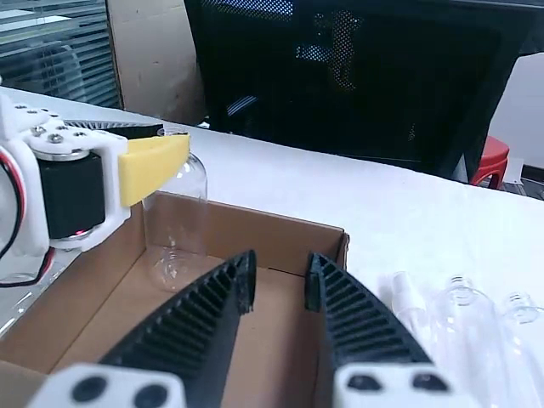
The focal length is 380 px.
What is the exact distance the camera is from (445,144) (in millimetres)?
676

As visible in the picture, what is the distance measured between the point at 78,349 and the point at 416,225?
341mm

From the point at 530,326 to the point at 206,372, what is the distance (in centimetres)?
32.3

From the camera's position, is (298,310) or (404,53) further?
(404,53)

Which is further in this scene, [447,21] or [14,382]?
[447,21]

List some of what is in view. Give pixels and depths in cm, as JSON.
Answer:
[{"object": "uncapped bottle", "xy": [178, 213], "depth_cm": 28.0}]

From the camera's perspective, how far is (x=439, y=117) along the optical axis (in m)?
0.651

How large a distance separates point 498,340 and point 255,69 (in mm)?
531

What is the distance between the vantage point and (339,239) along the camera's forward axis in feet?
1.007

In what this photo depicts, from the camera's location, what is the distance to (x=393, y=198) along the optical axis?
1.543 ft

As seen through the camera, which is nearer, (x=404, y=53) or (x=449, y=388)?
(x=449, y=388)

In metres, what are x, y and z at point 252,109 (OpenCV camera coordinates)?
(-0.051, -0.174, 0.699)

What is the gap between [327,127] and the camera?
69.4 cm

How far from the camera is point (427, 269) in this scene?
0.367 m

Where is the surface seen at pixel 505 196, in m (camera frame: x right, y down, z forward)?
(0.290, -0.010, 0.496)

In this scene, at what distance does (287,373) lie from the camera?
0.265 meters

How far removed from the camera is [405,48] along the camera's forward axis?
58.8 cm

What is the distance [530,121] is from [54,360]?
2429 millimetres
